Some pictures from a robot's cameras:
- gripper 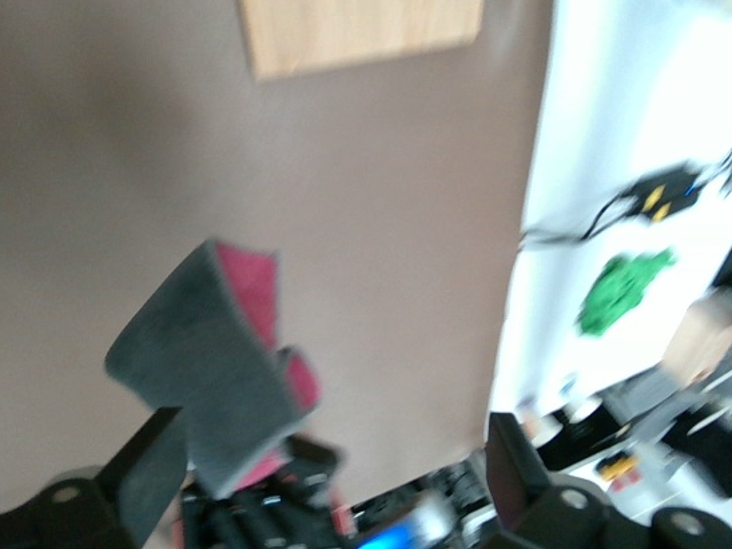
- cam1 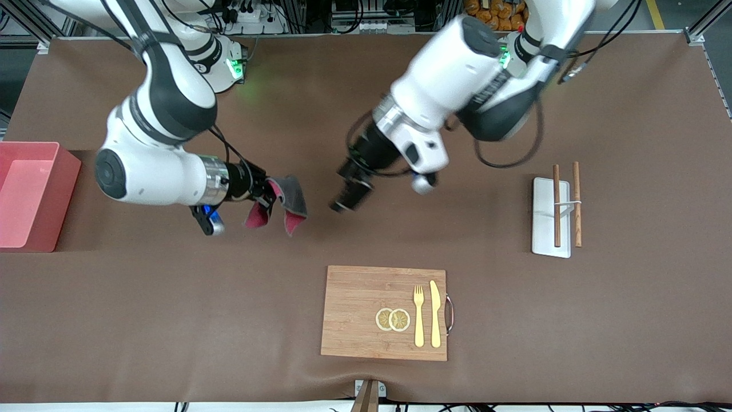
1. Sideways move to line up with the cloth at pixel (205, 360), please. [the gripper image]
Just about 0.075 m left.
